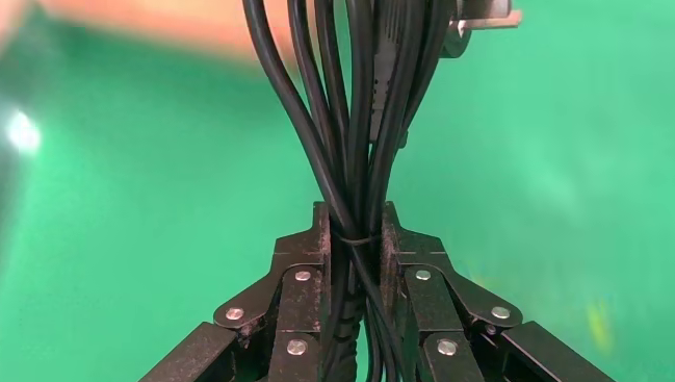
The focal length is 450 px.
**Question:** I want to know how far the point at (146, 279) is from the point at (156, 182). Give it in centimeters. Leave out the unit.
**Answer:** 7.3

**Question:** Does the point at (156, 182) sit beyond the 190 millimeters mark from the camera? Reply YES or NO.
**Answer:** YES

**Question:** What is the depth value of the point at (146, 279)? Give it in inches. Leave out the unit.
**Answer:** 13.0

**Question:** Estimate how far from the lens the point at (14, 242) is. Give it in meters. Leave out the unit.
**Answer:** 0.369

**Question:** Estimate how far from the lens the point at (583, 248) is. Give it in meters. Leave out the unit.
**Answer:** 0.280

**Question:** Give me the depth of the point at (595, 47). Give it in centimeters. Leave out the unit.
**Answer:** 28.4

